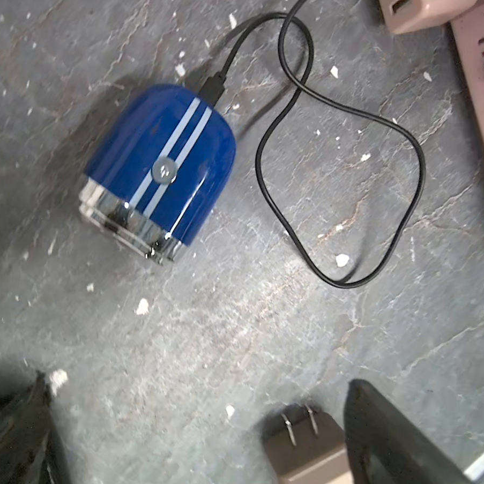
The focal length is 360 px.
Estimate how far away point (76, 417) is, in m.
0.175
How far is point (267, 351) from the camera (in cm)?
19.3
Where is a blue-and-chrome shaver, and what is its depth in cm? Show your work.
Pixel: (161, 165)
Opposite edges: (117, 239), (203, 101)
Span in pixels = √((203 − 117)² + (239 − 101)²) = 163 px
True span ≈ 6.5 cm
Distance from the camera = focal length × true span / span in pixels = 360 × 6.5 / 163 = 14.4 cm
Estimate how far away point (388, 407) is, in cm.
8.5
